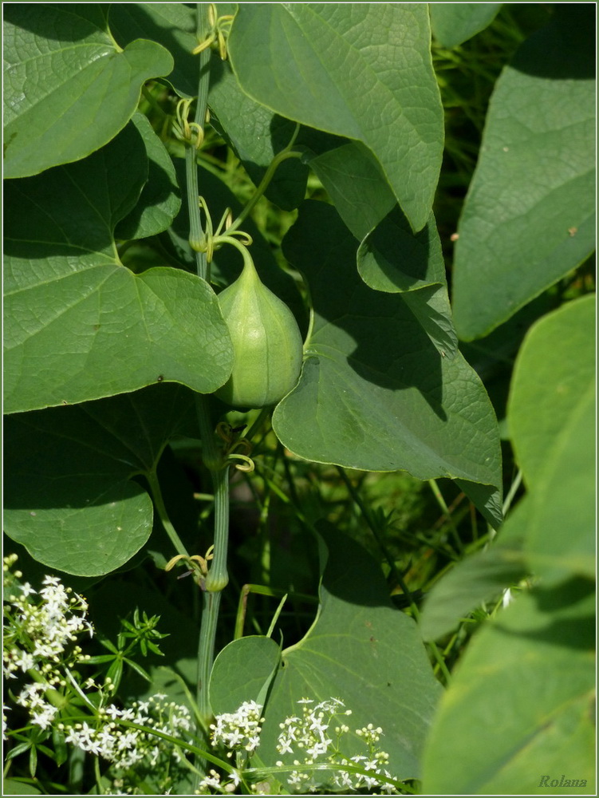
> What's the camera's distance to the plant stem @ [206, 653] in m? Use a full sentence.
The distance between the lens and the plant stem @ [206, 653] is 0.393 meters.
> Camera distance of the green seed pod @ [259, 342] in m? Use a full sentence.
The camera sees the green seed pod @ [259, 342] at a depth of 0.360 meters.
> Estimate depth: the vine stem @ [265, 183]. Report lengths in m. Use a full sentence.
Looking through the camera, the vine stem @ [265, 183] is about 0.371 meters away.
